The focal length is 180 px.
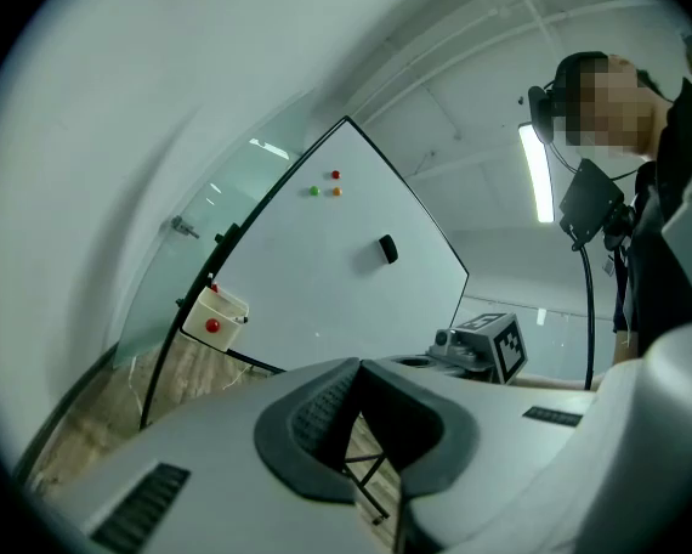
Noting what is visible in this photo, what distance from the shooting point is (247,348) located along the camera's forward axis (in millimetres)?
480

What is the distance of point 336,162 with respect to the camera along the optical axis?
21.83 inches

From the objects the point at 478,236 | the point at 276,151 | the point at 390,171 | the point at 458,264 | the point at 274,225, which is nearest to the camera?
the point at 274,225

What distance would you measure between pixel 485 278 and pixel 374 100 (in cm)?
329.2

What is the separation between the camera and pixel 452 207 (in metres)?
2.879

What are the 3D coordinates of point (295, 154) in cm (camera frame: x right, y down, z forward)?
(-55.3, -127.8, 168.8)

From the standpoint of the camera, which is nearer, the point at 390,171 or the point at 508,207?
the point at 390,171

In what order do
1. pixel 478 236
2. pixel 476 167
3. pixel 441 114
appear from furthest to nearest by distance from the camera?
pixel 478 236, pixel 476 167, pixel 441 114

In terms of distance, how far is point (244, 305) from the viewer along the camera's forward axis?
0.456m

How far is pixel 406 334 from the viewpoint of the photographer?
31.51 inches

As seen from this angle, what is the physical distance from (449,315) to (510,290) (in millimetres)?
2468

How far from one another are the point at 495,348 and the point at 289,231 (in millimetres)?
524

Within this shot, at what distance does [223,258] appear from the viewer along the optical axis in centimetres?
43.1

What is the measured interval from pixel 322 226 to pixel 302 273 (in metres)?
0.158

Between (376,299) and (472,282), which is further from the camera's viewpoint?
(472,282)

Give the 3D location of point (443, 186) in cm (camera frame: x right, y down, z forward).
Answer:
(160.6, -150.2, 258.3)

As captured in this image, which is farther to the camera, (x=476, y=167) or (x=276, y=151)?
(x=476, y=167)

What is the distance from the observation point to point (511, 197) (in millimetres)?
1972

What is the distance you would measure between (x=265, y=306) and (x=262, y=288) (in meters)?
0.052

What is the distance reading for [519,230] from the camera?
2429mm

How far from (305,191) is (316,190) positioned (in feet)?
0.110

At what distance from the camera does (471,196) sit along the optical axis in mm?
2420

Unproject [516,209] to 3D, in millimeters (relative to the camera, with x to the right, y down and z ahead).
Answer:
(2671, -1045, 2083)
